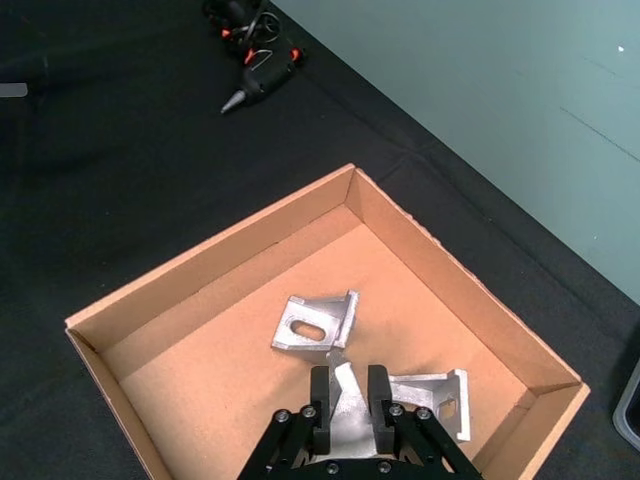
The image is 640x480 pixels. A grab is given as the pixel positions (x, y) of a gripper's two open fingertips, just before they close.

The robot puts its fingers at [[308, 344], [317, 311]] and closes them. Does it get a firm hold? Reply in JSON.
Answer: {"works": false, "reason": "slips"}

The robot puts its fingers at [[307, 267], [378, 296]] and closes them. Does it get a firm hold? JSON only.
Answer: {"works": false, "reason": "misses"}

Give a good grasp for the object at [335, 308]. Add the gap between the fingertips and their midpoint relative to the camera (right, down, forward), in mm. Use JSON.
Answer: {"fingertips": [[310, 267], [327, 409]], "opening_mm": 88, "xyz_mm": [-1, 55, 237]}

